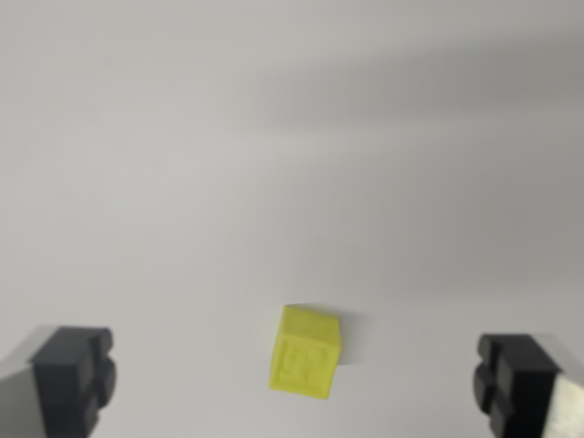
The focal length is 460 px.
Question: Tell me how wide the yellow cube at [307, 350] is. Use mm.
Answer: 57 mm

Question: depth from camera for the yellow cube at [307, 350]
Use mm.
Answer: 401 mm

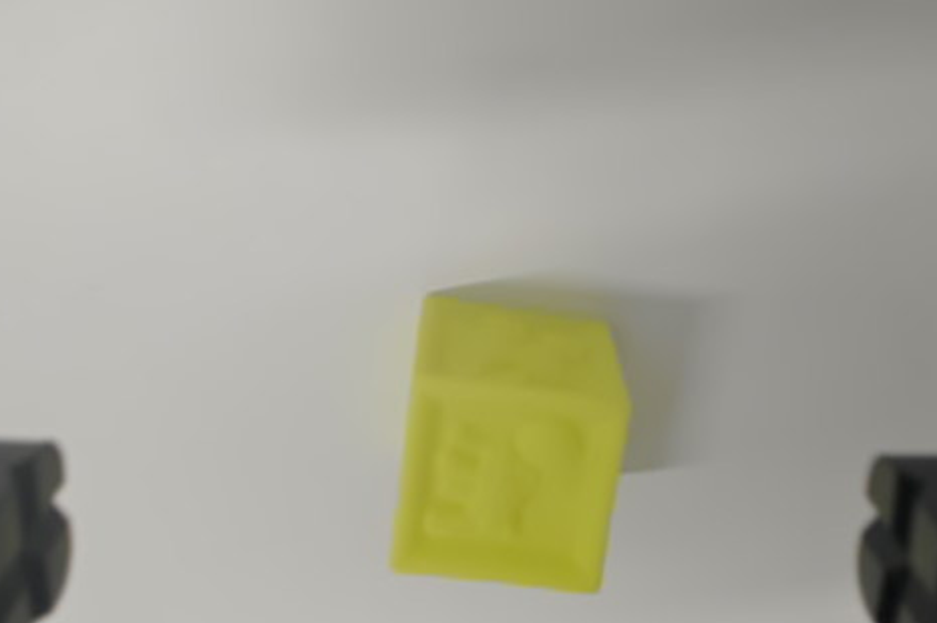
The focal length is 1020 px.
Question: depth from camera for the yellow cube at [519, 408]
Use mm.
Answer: 247 mm

